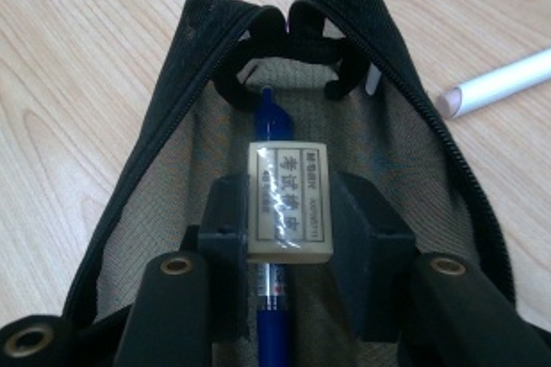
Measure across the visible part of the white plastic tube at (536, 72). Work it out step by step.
Real size ~ 1.2 cm
Edges: (530, 56), (541, 83)
Apparent size = sqrt((541 - 530)**2 + (83 - 56)**2) = 29 px
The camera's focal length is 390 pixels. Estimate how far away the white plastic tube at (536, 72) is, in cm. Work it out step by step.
Distance = focal length * real size / apparent size = 390 * 1.2 / 29 = 16.1 cm
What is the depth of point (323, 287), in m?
0.152
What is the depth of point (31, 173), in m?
0.181
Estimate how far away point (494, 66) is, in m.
0.173
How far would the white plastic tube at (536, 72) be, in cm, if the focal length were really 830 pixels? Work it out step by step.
Distance = focal length * real size / apparent size = 830 * 1.2 / 29 = 34.3 cm
